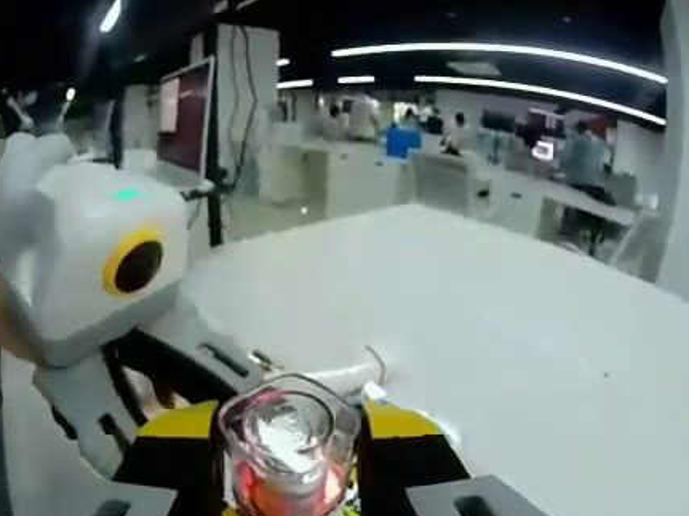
Camera-to-point at column 453, row 393 range?
A. 33 centimeters B. 16 centimeters C. 8 centimeters D. 69 centimeters

A.

depth of the point at column 440, row 262
A. 19 centimeters B. 10 centimeters C. 36 centimeters D. 68 centimeters

D.

Along the viewing direction, how far away is the point at column 67, row 299?
A. 24 centimeters B. 8 centimeters C. 14 centimeters

B.

